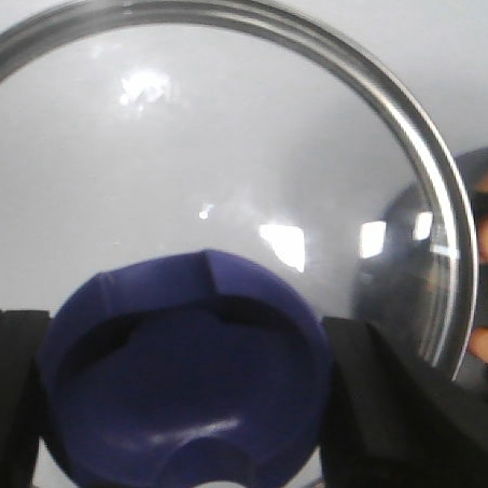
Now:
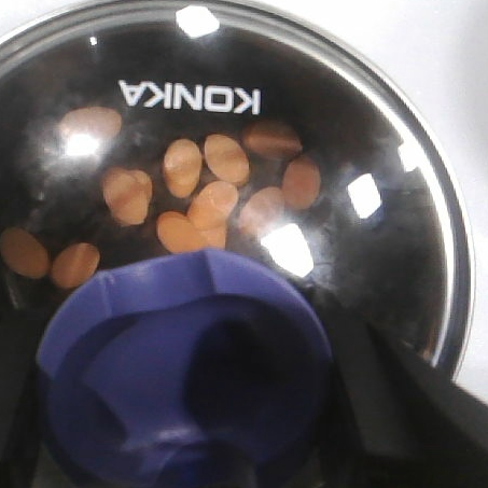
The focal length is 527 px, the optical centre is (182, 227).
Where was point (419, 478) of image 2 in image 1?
on the gripper
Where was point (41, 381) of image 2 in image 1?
on the gripper
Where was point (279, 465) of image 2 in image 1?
on the gripper
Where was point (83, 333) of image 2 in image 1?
moved
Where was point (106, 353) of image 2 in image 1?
moved
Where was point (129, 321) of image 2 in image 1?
moved
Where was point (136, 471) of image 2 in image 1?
moved
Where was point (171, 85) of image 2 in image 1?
out of view
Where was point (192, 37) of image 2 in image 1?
out of view
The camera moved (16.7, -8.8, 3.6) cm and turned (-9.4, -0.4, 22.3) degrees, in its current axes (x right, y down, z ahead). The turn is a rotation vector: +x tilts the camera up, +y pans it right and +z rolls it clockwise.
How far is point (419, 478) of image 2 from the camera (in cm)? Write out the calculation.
Same point in image 1: it moves with the camera, so can't triangulate
Depth by eye ≈ 7.7 cm
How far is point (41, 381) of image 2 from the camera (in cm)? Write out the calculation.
Same point in image 1: it moves with the camera, so can't triangulate
Depth by eye ≈ 9.1 cm
